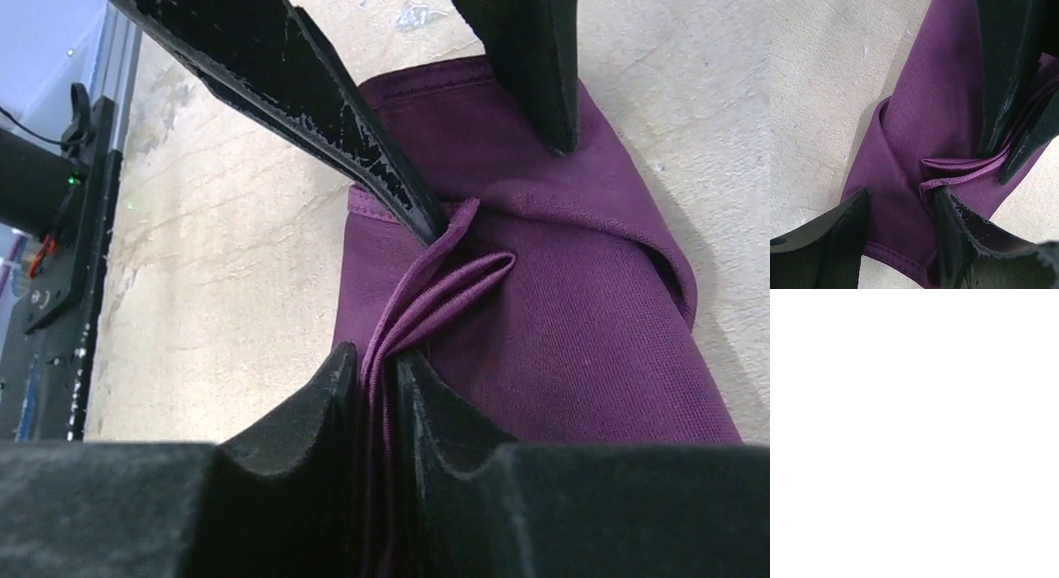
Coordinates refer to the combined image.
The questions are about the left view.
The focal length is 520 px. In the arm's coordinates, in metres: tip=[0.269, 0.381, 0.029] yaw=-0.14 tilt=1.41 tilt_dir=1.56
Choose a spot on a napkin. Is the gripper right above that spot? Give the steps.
Napkin: pixel (583, 349)
Where the gripper would land: (408, 366)
Error right in the picture ~ 0.056 m
Error up in the picture ~ -0.010 m (measured parallel to the ground, though from here the point appears above the landing spot)
Picture right, in the arm's axes = (cos(yaw), sin(yaw)) = (cos(-0.14), sin(-0.14)) = (0.990, -0.140)
Picture up, in the arm's axes = (-sin(yaw), cos(yaw)) = (0.140, 0.990)
Move = error right * picture right + error up * picture up = 0.056 * (0.990, -0.140) + (-0.010) * (0.140, 0.990) = (0.054, -0.018) m
Target = tip + move = (0.269, 0.381) + (0.054, -0.018) = (0.323, 0.363) m
Distance to move = sqrt(0.054**2 + (-0.018)**2) = 0.057 m
Lined up (within 0.02 m)? 0.057 >= 0.02, so no
